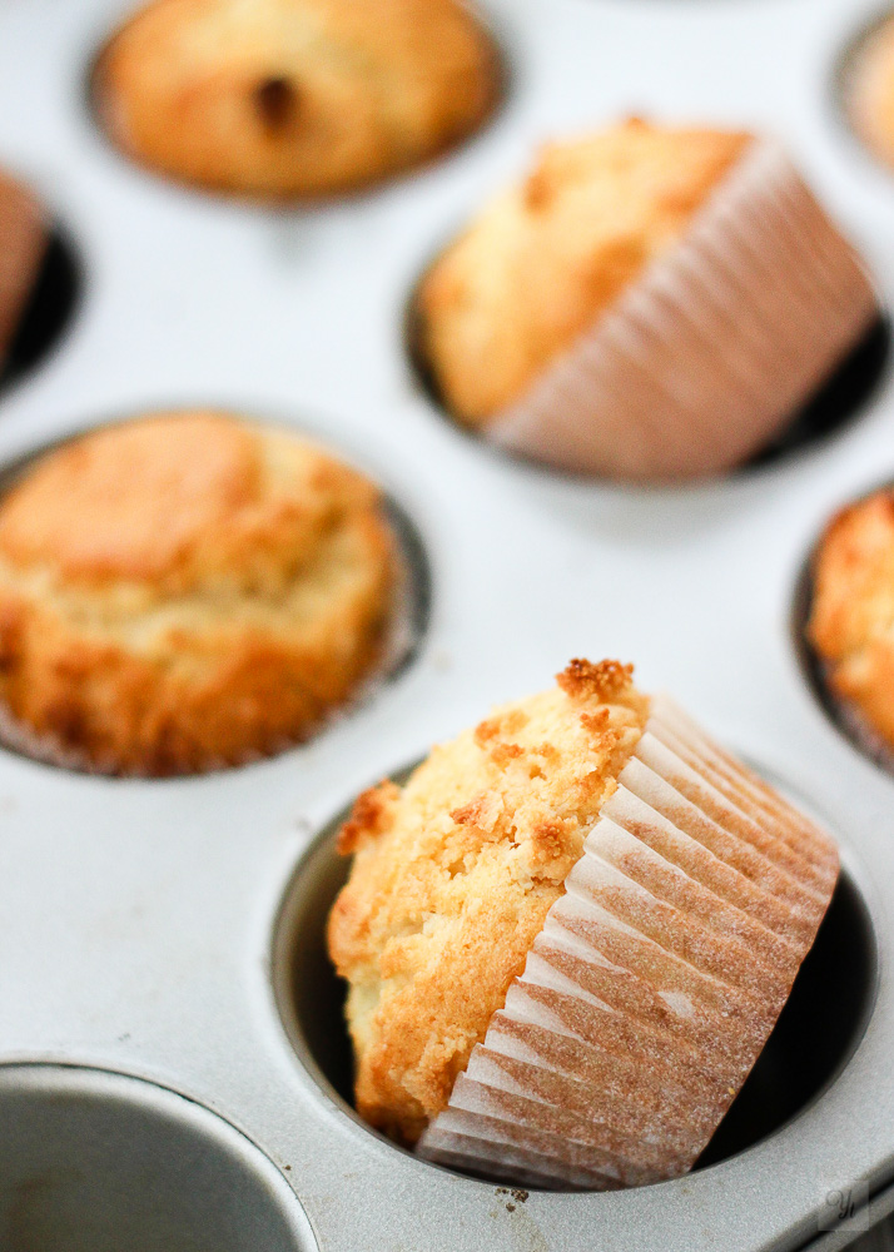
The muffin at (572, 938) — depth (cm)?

About 21.6 centimeters.

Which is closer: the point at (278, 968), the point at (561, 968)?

It looks like the point at (561, 968) is nearer.

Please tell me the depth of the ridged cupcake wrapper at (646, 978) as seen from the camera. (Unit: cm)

I'd estimate 21.7 centimeters.

